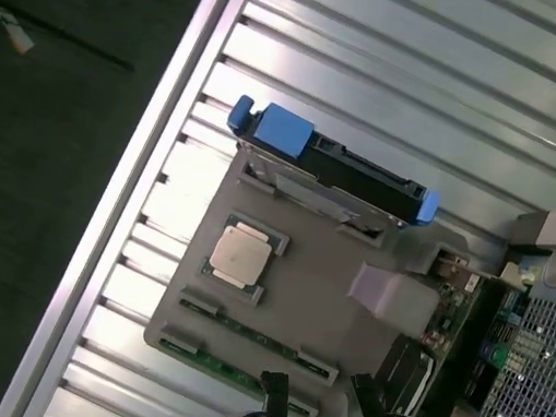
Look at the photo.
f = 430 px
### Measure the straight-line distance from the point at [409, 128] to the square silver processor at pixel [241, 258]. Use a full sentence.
Taking depth into account, the point at [409, 128] and the square silver processor at pixel [241, 258] are 0.19 m apart.

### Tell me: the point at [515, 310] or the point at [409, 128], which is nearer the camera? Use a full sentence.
Measured from the camera, the closer of the point at [515, 310] and the point at [409, 128] is the point at [515, 310].

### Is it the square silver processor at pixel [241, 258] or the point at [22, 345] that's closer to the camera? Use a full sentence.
Comparing the square silver processor at pixel [241, 258] and the point at [22, 345], the smaller distance from the camera belongs to the square silver processor at pixel [241, 258].

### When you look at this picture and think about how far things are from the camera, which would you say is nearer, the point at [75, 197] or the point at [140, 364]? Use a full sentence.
When the point at [75, 197] and the point at [140, 364] are compared by distance to the camera, the closer is the point at [140, 364].

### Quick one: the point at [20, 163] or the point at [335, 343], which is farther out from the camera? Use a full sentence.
Given the point at [335, 343] and the point at [20, 163], the farther one from the lens is the point at [20, 163].

